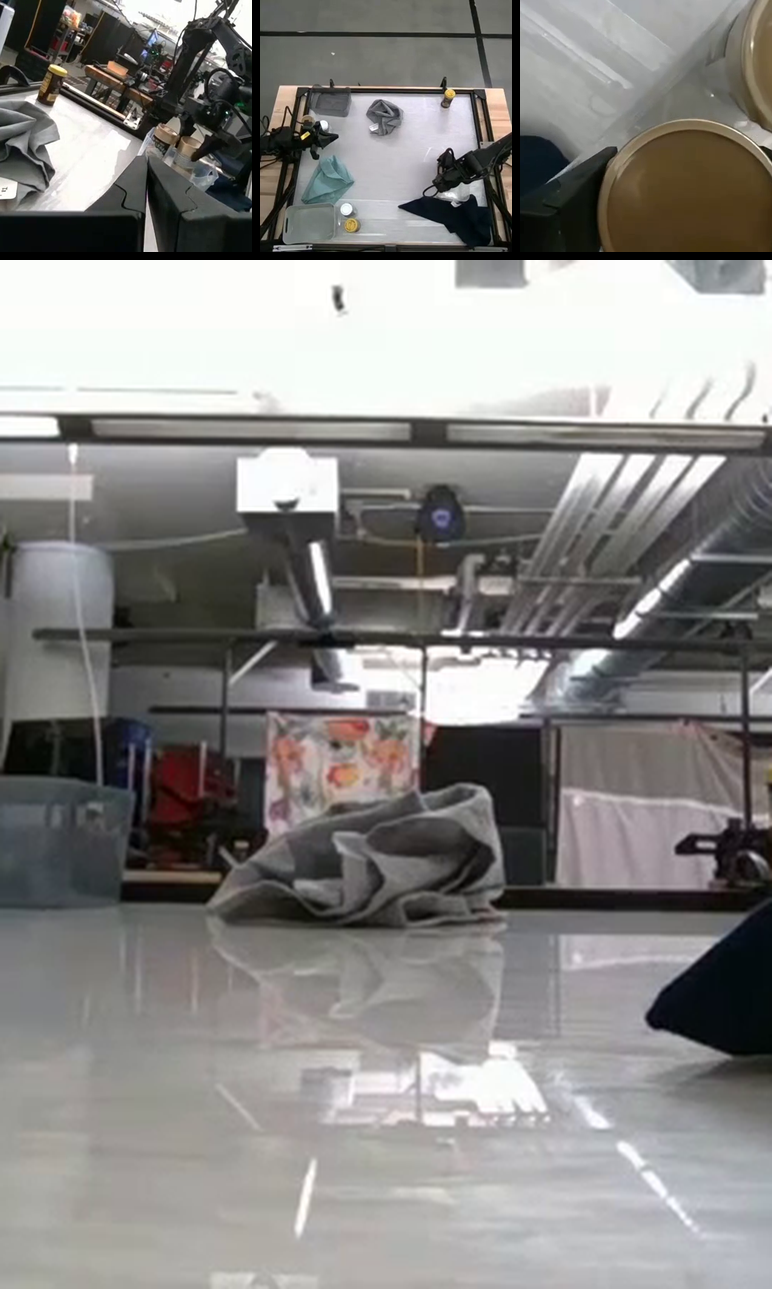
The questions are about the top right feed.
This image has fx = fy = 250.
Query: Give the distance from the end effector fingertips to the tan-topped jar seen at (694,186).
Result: approximately 2.6 centimeters
